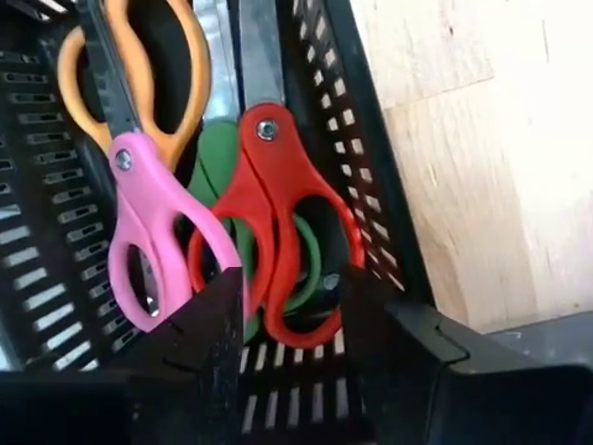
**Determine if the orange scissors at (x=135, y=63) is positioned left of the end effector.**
yes

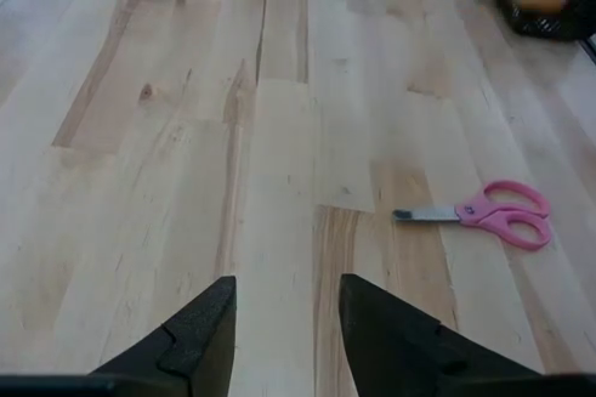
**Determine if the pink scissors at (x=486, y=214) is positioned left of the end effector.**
no

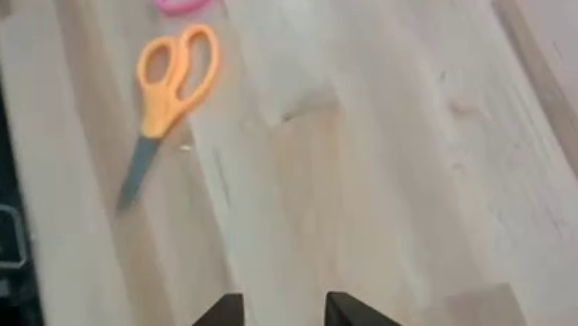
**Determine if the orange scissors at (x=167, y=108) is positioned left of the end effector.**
yes

